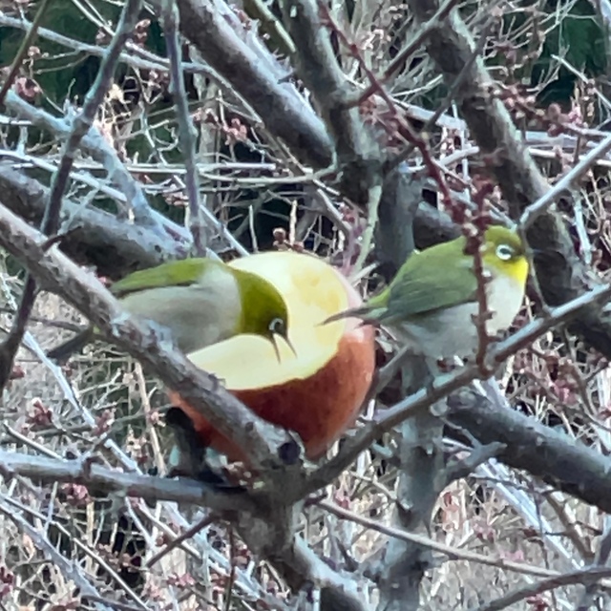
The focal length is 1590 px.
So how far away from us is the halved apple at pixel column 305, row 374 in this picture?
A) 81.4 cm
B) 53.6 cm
B

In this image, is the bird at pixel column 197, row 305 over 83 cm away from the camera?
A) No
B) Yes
A

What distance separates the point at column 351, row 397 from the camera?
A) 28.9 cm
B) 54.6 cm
B

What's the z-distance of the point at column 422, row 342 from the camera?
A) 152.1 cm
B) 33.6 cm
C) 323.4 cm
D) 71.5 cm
D

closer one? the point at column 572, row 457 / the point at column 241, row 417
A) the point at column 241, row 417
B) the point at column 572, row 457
A

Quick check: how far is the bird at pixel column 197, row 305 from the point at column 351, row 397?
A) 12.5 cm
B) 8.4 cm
A

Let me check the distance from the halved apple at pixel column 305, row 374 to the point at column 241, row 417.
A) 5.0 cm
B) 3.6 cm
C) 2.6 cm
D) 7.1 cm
A

